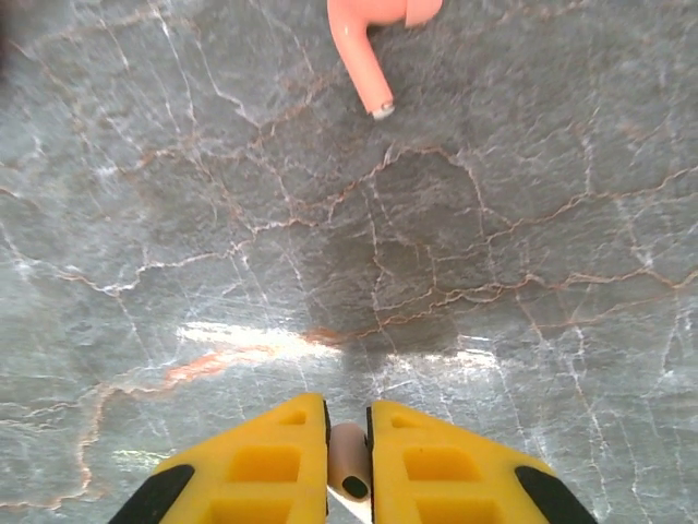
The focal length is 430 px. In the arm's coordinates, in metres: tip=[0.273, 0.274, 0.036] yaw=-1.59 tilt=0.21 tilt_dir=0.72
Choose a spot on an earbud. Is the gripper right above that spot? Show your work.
Earbud: at (349, 467)
Going straight down, the gripper lands at: (366, 368)
Gap right in the picture ≈ 0.000 m
Gap up in the picture ≈ -0.008 m
Picture right, in the arm's axes = (cos(yaw), sin(yaw)) = (cos(-1.59), sin(-1.59)) = (-0.019, -1.000)
Picture up, in the arm's axes = (-sin(yaw), cos(yaw)) = (1.000, -0.019)
Move = gap right · picture right + gap up · picture up = 0.000 · (-0.019, -1.000) + (-0.008) · (1.000, -0.019) = (-0.008, 0.000) m
Goal = tip + move = (0.273, 0.274) + (-0.008, 0.000) = (0.265, 0.274) m
Length of the move = √((-0.008)² + 0.000²) = 0.008 m
Lined up (within 0.02 m)? 0.008 < 0.02, so yes
